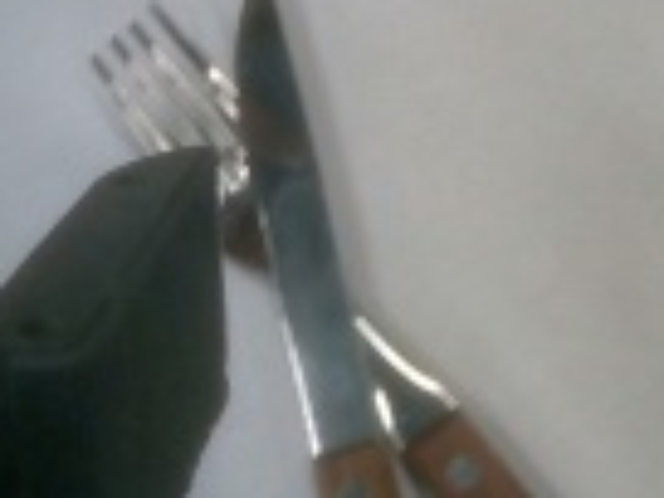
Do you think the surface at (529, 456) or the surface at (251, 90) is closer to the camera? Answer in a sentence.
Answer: When the surface at (529, 456) and the surface at (251, 90) are compared by distance to the camera, the closer is the surface at (529, 456).
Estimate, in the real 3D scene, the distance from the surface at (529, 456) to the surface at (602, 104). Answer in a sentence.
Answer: The estimated distance from the surface at (602, 104) to the surface at (529, 456) is 7.2 cm.
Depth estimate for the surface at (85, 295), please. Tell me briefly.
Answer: The surface at (85, 295) is at a depth of 7.7 cm.
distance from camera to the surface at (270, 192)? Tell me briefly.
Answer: The depth of the surface at (270, 192) is 21.8 cm.
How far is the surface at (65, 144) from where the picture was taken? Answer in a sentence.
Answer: The estimated depth of the surface at (65, 144) from the camera is 24.1 cm.
